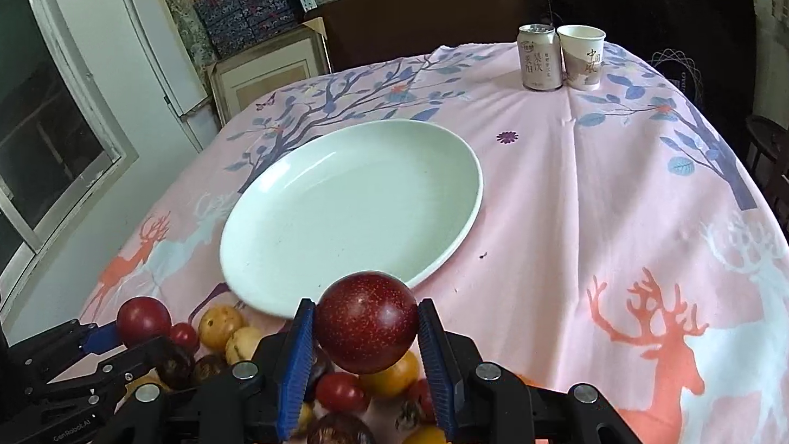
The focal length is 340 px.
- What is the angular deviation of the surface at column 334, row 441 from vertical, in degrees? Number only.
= 75
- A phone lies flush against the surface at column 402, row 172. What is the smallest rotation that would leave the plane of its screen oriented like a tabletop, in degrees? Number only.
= 8
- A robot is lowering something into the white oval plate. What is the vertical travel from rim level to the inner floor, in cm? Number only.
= 2.9
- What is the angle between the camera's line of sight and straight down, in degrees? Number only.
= 48
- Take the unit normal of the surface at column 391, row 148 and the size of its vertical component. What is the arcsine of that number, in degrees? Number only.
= 60
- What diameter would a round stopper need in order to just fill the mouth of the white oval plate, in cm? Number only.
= 24.3
